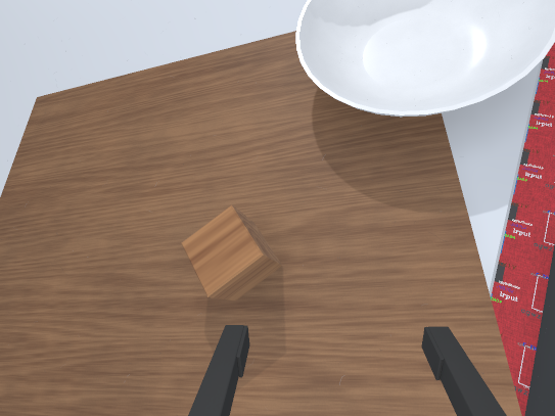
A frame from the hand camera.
depth difference (point (231, 35) farther than the bowl @ (428, 29)) ... 0.081 m
the bowl @ (428, 29)–the block @ (230, 256) distance ... 0.243 m
point (157, 96) distance to camera ... 0.318 m
dist point (518, 97) to point (308, 91) ... 0.159 m
depth reading for the block @ (230, 256) ... 0.185 m
depth of point (236, 52) ... 0.305 m
